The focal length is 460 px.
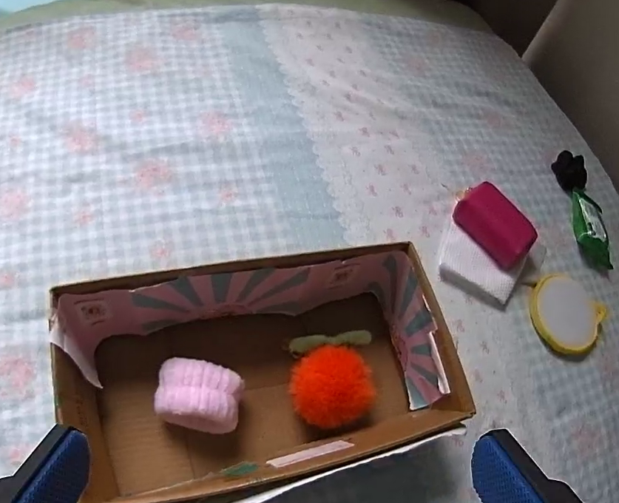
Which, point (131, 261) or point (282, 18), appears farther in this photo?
point (282, 18)

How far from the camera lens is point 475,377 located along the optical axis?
46.8cm

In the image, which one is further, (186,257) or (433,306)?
(186,257)

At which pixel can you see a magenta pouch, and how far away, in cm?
(495, 224), 52.4 cm

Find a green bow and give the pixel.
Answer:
(353,338)

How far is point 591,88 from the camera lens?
83.6 cm

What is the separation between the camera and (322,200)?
53.5cm

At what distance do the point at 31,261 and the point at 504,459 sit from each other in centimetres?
47.2

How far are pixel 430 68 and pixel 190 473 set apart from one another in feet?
2.263

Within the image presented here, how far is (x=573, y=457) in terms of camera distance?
440 mm

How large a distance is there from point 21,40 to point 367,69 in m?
0.549

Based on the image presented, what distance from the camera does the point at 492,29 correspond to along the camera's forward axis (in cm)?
95.5

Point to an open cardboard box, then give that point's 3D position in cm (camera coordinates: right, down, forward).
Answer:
(276, 485), at (-2.2, 16.5, 29.1)

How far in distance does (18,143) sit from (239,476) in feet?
1.566

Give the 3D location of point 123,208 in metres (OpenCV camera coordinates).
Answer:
(-0.204, -0.051, 0.471)

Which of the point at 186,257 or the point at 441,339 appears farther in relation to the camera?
the point at 186,257

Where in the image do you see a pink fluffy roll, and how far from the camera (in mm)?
(200, 396), 345 mm

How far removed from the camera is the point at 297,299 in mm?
424

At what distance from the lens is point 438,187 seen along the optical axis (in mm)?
585

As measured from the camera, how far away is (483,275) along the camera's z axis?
0.528m

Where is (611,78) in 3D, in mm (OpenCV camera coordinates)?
(653, -391, 777)
